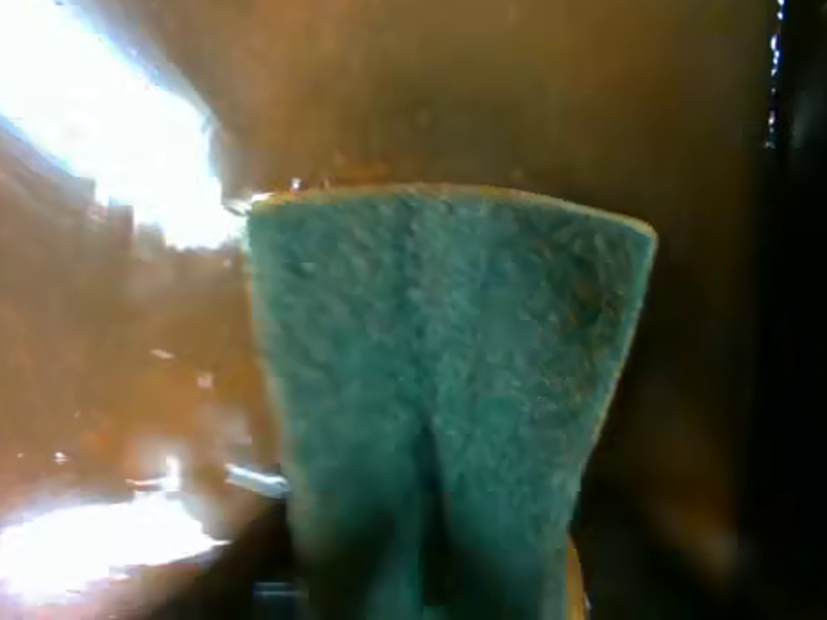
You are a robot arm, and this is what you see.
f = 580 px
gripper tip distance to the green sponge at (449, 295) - 1.5 inches.
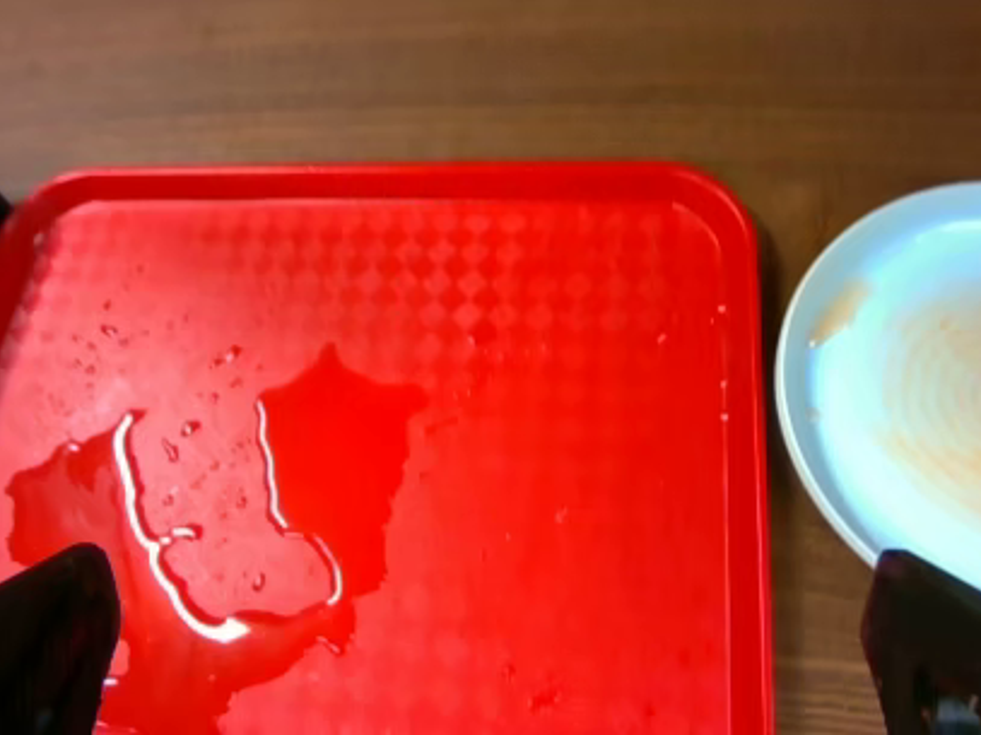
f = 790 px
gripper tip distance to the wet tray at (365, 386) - 11.5 inches.
